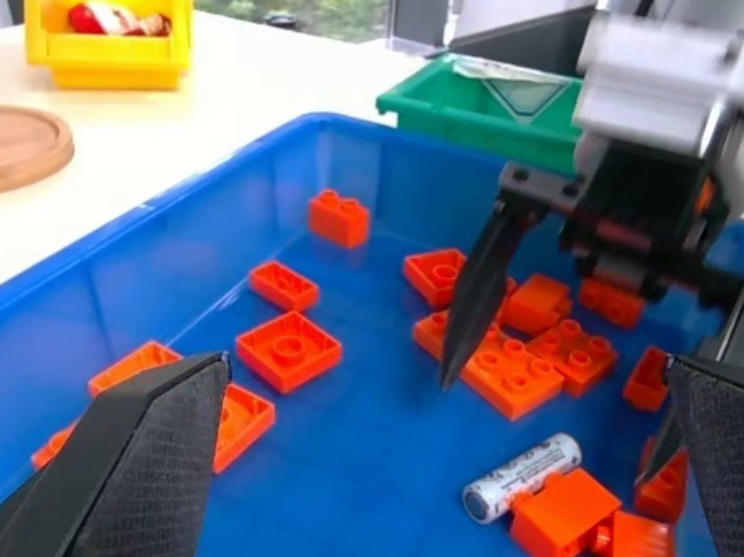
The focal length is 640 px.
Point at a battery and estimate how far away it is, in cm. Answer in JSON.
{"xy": [489, 496], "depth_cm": 20.5}
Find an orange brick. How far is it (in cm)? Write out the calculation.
Pixel: (557, 520)
Edges: (526, 548), (595, 480)
Span in pixels = √((595 − 526)² + (548 − 480)²) = 97 px
Real span ≈ 3.3 cm
Depth = focal length × real span / span in pixels = 640 × 3.3 / 97 = 21.8 cm
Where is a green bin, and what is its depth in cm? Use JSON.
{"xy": [496, 104], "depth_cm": 41.9}
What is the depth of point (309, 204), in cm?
34.4
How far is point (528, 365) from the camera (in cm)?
25.8
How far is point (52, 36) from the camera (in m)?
0.481
